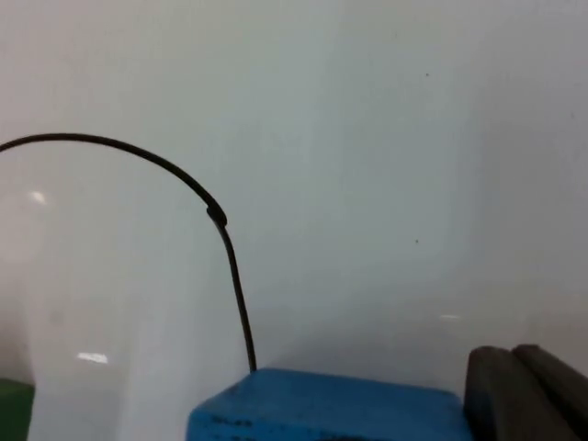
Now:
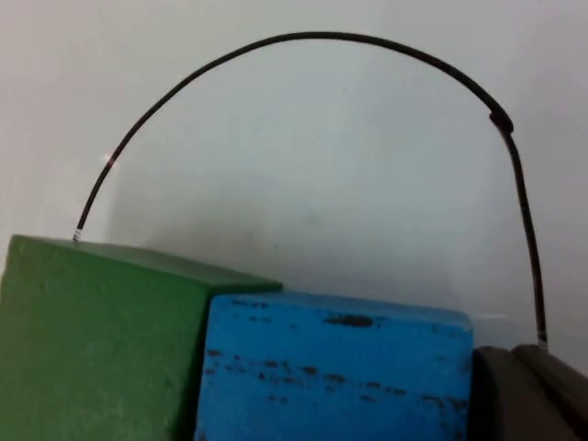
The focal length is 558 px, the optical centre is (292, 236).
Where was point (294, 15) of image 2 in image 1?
[52, 107]
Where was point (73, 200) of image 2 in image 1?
out of view
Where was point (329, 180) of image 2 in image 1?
[91, 269]
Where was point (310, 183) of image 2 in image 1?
[73, 272]
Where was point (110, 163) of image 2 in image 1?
out of view
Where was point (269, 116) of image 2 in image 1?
[34, 208]
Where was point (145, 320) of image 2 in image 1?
out of view
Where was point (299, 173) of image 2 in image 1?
[63, 263]
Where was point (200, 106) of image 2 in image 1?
out of view
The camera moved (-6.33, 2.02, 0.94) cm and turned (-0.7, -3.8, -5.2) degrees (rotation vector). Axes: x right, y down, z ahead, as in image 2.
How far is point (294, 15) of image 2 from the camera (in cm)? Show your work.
Same point in image 1: (52, 107)
Lens distortion: small
Corrected for the turn = (52, 107) rotated by (0.7, 3.8, 5.2) degrees = (107, 84)
Shift in x = 107 − 294 = -187 px
Pixels from centre = 107 − 292 = -185 px
Depth = (focal length × move right − pixels from centre × move ahead) ÷ shift = (558 × (-6.33) − (-185) × 0.94) ÷ (-187) = (-3532.14 − (-173.9)) ÷ (-187) = -3358.24 ÷ (-187) = 18.0 cm
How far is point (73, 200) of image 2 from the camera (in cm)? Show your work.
Same point in image 1: out of view, so can't triangulate
Estimated depth ≈ 19.6 cm
